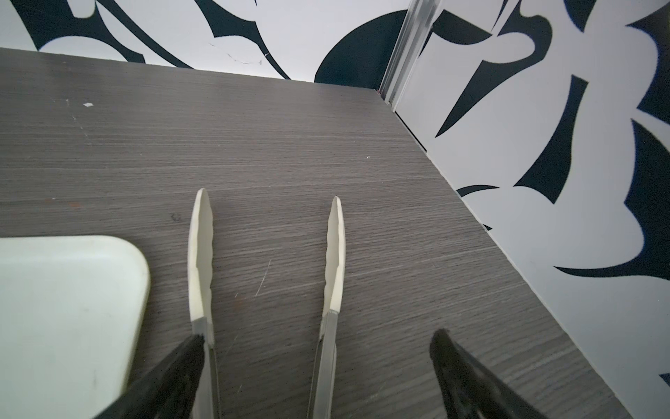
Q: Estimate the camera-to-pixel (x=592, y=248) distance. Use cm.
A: 22.5 centimeters
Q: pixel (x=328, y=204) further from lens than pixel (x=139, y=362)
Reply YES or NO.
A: YES
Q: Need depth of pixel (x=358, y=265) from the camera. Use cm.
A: 19.2 centimeters
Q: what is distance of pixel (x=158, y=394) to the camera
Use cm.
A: 6.7 centimeters
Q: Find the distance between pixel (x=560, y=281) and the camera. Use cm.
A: 25.0 centimeters
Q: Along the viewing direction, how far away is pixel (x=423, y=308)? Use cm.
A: 18.1 centimeters
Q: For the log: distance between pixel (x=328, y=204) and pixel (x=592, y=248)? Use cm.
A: 25.8 centimeters
